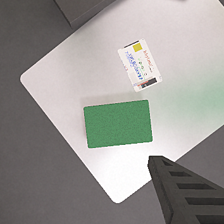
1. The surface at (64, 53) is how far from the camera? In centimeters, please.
Depth: 37.0 cm.
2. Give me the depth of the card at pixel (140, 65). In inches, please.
Looks like 14.8 in.
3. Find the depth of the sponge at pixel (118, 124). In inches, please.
The camera is 13.3 in from the sponge at pixel (118, 124).
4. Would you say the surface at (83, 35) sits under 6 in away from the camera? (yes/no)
no
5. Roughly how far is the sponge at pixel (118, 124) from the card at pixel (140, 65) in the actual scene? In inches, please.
4.8 in or so.
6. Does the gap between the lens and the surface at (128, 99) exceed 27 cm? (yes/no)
yes
